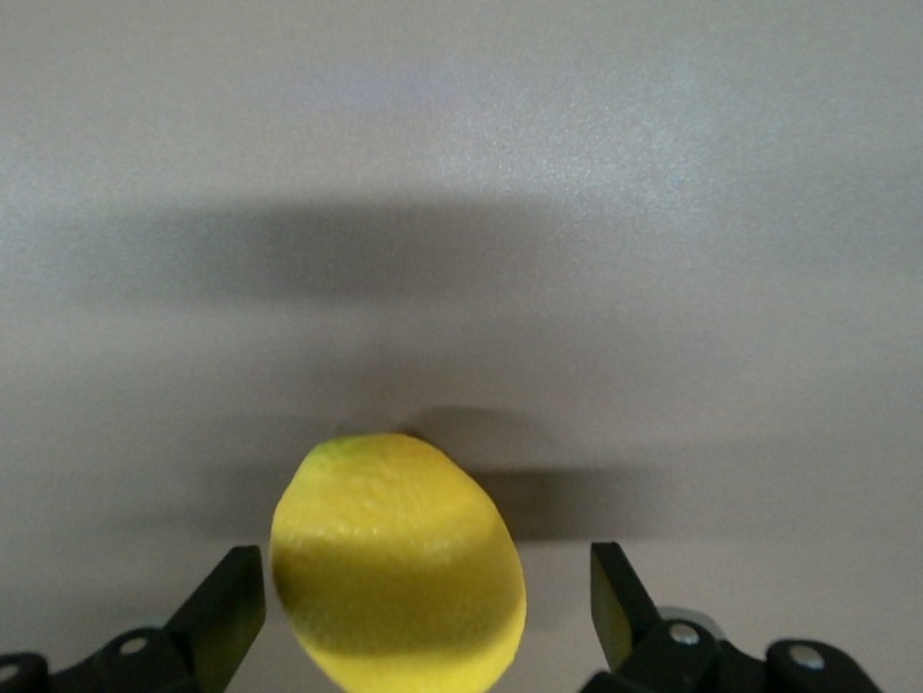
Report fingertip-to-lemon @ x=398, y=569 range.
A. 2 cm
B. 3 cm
B. 3 cm
